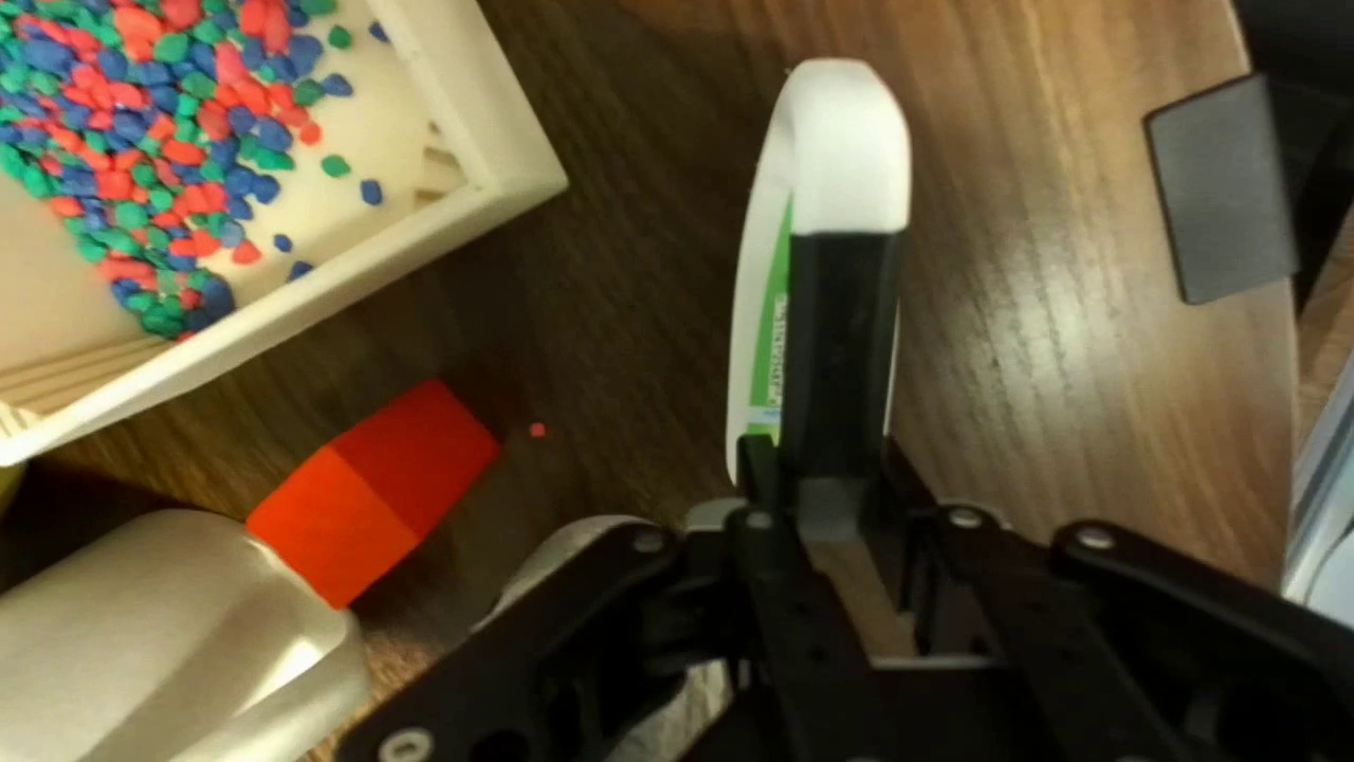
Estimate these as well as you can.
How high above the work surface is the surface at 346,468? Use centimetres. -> roughly 6.1 centimeters
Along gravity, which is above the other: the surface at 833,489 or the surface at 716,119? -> the surface at 833,489
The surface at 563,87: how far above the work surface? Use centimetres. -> roughly 0.0 centimeters
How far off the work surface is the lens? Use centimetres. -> roughly 20.8 centimeters
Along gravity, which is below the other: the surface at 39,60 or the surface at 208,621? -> the surface at 39,60
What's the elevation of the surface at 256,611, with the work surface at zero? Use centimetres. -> roughly 3.1 centimeters
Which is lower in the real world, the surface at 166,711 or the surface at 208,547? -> the surface at 208,547
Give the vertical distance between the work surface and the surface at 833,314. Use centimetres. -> roughly 7.6 centimeters
